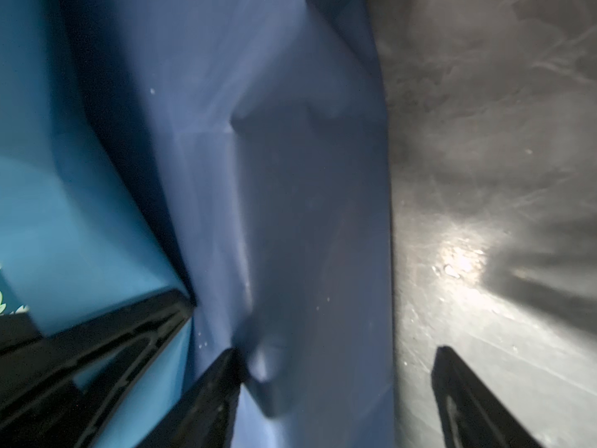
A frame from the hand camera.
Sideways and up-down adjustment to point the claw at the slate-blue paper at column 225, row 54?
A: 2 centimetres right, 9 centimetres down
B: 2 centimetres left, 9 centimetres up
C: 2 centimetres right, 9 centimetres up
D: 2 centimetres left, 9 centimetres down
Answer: B
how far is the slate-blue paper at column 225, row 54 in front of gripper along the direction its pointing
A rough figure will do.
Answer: 1 centimetre.
